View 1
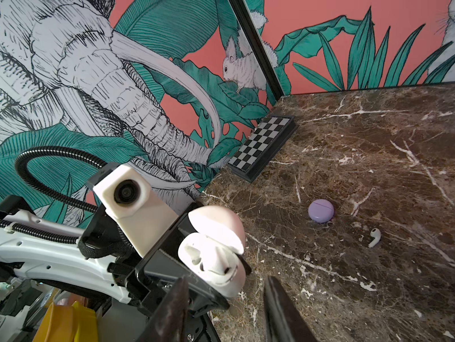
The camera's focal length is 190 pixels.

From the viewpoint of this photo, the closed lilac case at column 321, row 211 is 399mm away.
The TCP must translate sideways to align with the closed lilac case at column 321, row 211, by 207mm to the right.
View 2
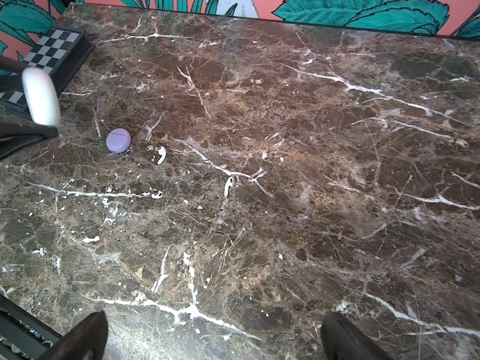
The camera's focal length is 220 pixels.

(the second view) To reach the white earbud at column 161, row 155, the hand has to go left.
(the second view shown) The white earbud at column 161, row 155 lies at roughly 426mm from the camera.
